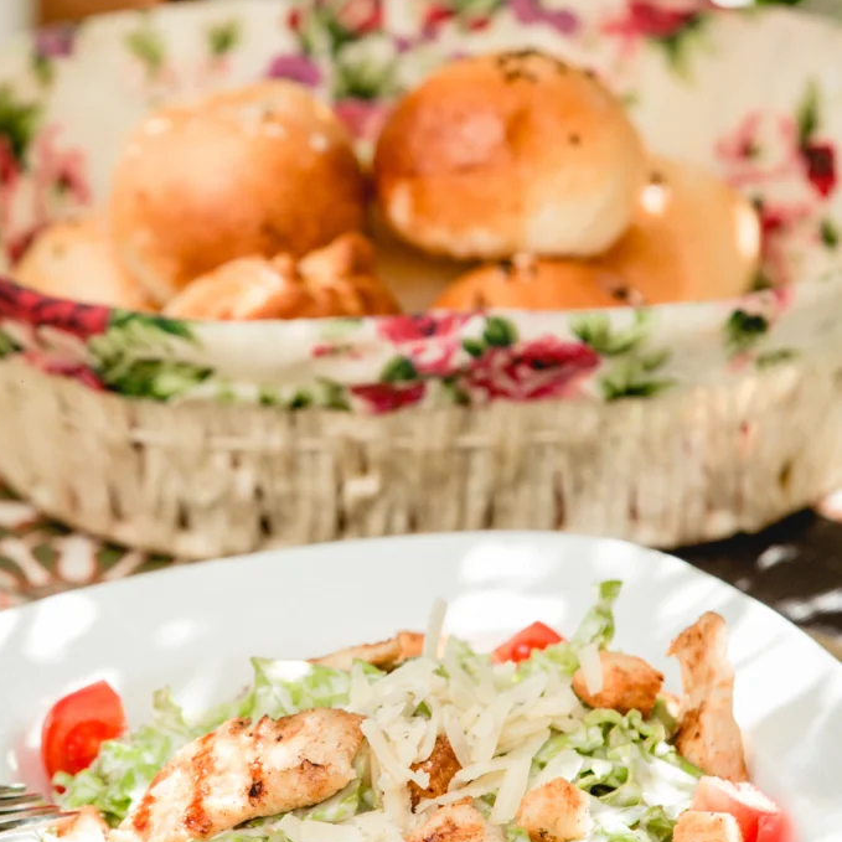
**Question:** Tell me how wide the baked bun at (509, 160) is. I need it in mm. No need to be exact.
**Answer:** Looks like 102 millimetres.

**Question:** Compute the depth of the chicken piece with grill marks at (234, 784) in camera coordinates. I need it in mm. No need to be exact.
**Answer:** I'd estimate 600 millimetres.

